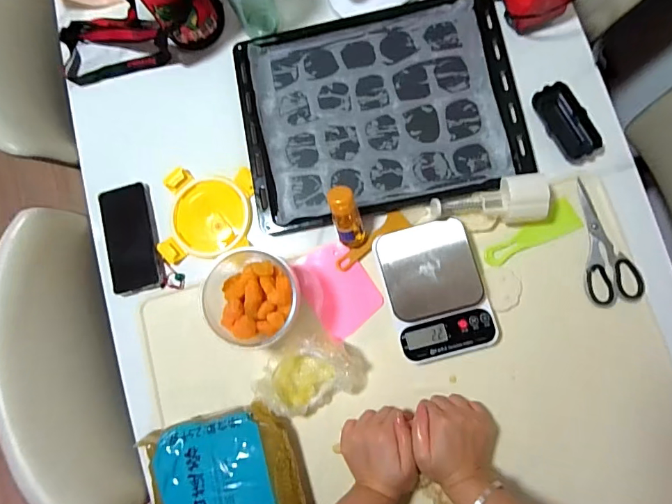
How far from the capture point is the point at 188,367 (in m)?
0.63

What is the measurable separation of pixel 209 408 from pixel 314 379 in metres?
0.17

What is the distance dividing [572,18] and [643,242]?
34.4 centimetres

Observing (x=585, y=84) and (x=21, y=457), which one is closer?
(x=21, y=457)

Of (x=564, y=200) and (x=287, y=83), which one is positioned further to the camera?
(x=287, y=83)

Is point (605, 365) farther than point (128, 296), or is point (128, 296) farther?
point (128, 296)

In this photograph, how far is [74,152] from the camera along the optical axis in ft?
2.27

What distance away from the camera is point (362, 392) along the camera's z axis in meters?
0.59

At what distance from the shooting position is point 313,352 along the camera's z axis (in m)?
0.56

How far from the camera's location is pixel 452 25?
0.65 metres

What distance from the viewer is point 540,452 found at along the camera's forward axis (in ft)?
1.86

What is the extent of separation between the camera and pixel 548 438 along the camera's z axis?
1.875ft

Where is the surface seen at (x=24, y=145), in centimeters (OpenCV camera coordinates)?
(-46.3, -15.9, 64.1)

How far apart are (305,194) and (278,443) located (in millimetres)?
346

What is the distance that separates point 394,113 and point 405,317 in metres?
0.30

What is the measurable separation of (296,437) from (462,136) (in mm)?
483

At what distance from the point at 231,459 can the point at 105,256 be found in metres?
0.35

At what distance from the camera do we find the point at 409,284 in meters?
0.57

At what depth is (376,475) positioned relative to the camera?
1.686ft

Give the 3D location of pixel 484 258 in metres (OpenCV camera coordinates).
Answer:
(0.205, 0.009, 0.596)

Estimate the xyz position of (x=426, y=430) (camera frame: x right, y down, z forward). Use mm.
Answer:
(108, 212, 514)
